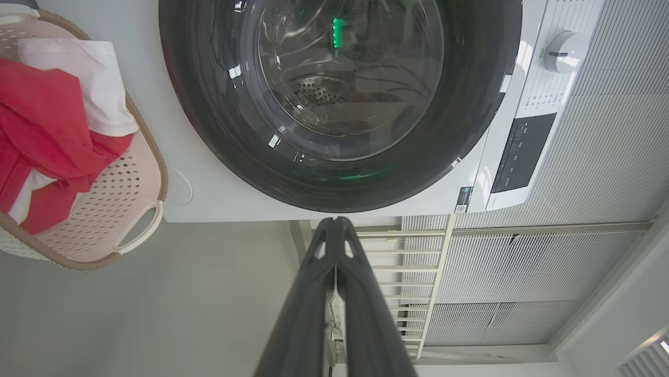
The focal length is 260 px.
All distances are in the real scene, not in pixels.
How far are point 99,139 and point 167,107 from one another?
0.111 metres

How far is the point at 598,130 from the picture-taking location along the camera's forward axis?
123.0 cm

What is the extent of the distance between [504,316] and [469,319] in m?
0.282

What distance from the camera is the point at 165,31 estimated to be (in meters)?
0.339

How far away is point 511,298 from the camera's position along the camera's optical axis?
1.964 meters

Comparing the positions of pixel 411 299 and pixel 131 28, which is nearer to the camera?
pixel 131 28

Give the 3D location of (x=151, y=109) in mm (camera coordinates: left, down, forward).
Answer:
(313, -159, 427)

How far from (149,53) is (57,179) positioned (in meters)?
0.227

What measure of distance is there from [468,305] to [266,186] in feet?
7.060

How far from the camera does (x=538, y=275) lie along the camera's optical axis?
1814 millimetres

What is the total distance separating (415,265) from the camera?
6.083 ft

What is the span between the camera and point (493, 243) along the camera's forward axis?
1678mm

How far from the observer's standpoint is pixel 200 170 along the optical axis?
49.0 centimetres

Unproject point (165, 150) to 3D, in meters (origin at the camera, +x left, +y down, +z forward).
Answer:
(0.315, -0.097, 0.468)

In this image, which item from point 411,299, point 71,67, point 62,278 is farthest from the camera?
point 411,299

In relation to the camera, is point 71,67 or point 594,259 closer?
point 71,67

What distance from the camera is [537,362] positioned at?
2.167 meters
